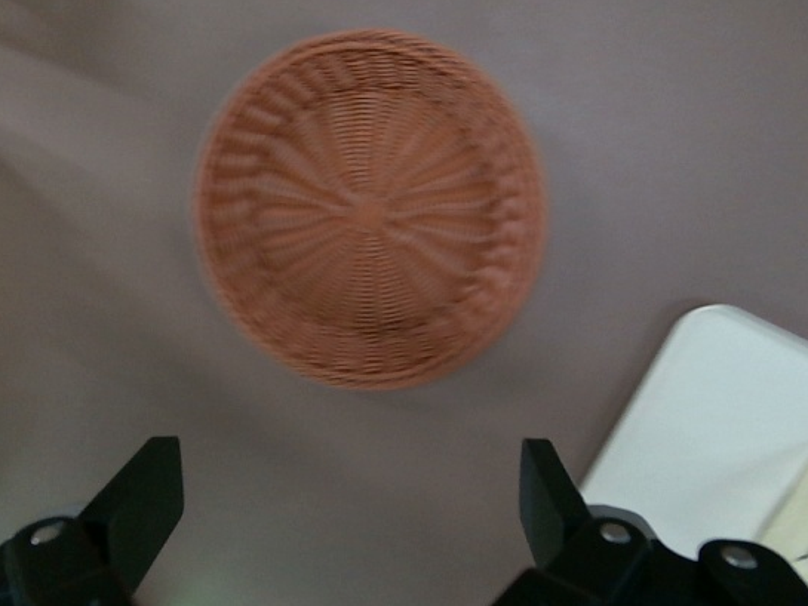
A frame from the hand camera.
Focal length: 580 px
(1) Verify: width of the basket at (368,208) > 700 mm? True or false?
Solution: False.
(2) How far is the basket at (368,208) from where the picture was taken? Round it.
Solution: 0.51 m.
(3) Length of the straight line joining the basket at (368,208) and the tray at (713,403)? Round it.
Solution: 0.35 m.
